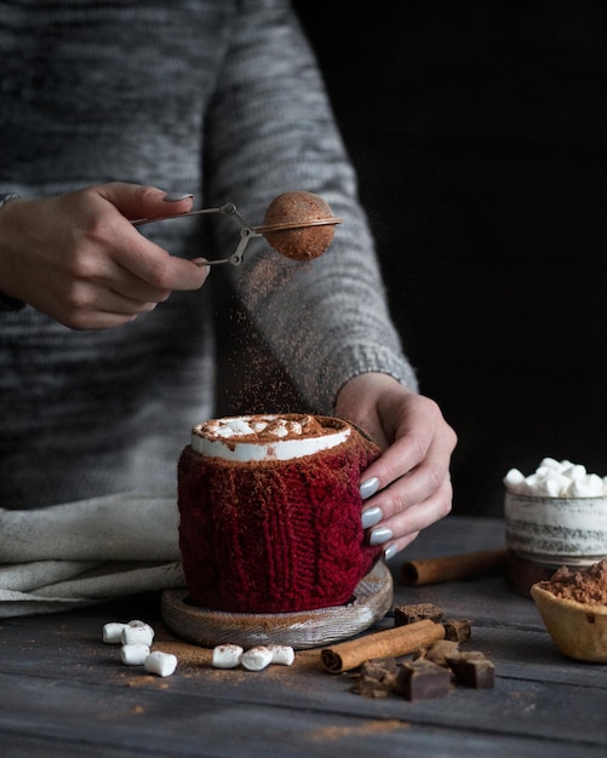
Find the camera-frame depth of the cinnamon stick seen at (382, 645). 0.768m
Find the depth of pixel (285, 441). 0.792m
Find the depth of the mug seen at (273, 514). 0.780m
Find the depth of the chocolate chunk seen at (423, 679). 0.717m
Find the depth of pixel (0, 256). 0.928m
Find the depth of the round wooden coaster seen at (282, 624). 0.789m
